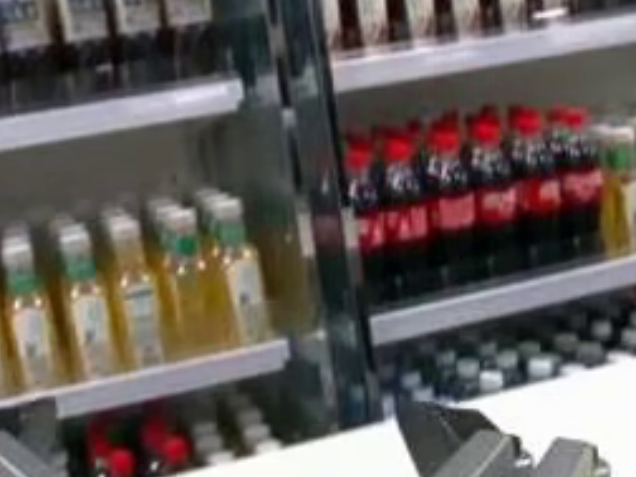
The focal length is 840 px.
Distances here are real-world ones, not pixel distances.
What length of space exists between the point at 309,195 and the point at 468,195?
0.307 metres

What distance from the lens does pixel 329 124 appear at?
1.056m

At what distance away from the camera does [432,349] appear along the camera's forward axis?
1449 mm

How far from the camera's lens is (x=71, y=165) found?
134.2 centimetres

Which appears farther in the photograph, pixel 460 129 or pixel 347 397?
pixel 460 129

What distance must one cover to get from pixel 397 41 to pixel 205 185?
1.294 ft

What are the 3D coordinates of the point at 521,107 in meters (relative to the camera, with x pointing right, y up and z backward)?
(0.335, 0.224, -1.480)

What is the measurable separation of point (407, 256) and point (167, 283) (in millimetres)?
353

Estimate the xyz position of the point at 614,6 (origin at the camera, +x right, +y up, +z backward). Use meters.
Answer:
(0.451, 0.362, -1.373)

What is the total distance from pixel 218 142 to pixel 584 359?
0.677 metres

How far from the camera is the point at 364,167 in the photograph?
3.959 ft

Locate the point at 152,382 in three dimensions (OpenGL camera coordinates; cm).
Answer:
(-22.1, -19.0, -109.0)

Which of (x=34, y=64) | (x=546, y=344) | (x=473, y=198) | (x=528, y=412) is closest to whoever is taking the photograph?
(x=528, y=412)

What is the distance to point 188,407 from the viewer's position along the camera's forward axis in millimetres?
1331

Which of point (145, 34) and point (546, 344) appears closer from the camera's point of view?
point (145, 34)

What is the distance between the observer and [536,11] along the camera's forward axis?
131.7 centimetres

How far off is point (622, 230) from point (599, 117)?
9.74 inches

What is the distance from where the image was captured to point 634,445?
0.584 meters

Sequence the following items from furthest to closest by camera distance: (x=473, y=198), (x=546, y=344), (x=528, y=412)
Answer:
(x=546, y=344) > (x=473, y=198) > (x=528, y=412)

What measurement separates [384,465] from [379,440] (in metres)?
0.041

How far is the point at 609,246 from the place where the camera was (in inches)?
54.42

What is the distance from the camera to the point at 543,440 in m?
0.603

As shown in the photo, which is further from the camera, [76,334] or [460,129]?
[460,129]
